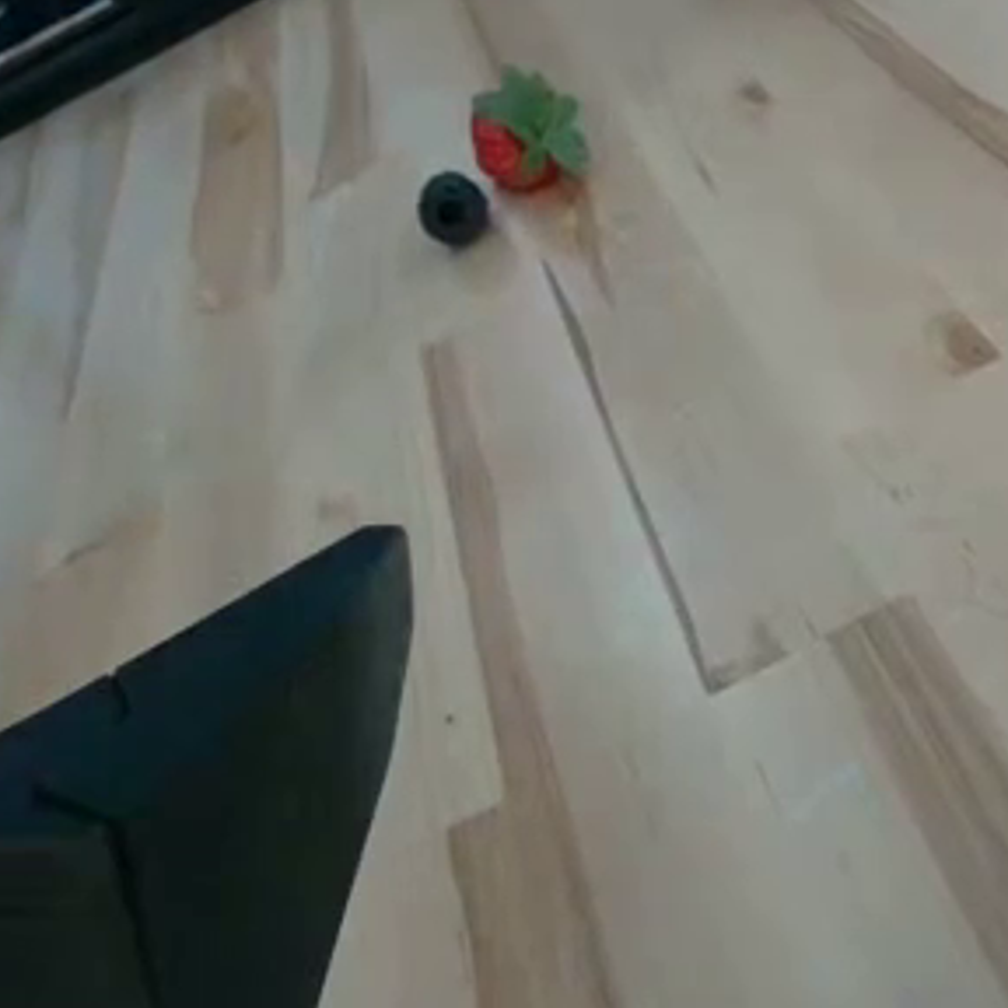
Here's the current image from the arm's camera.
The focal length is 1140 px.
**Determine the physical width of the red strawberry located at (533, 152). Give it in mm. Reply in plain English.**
36 mm wide.

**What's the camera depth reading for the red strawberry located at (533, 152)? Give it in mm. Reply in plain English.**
The red strawberry located at (533, 152) sits about 374 mm away.

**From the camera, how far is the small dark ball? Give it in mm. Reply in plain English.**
I'd estimate 374 mm.

